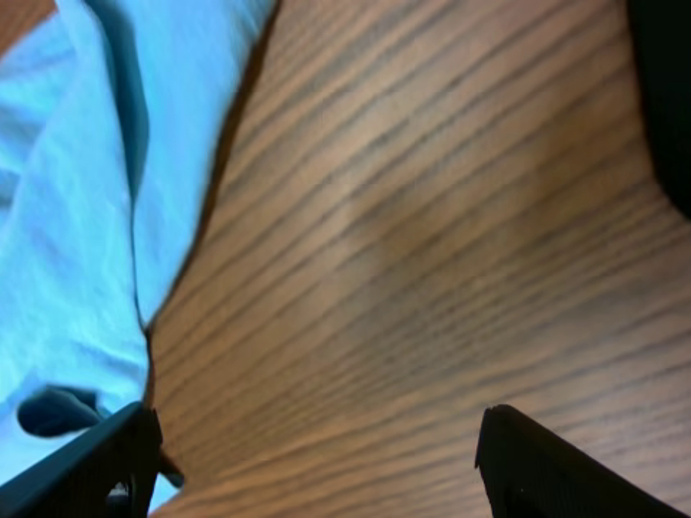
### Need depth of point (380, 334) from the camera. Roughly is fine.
0.19 metres

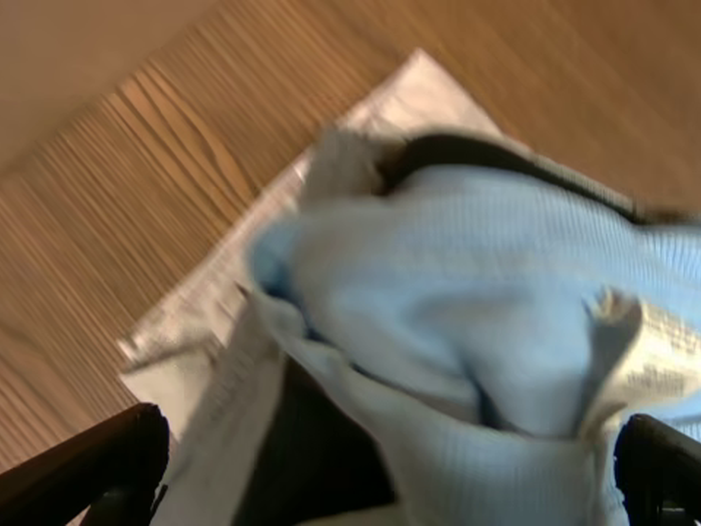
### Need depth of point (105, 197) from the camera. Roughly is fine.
0.31 metres

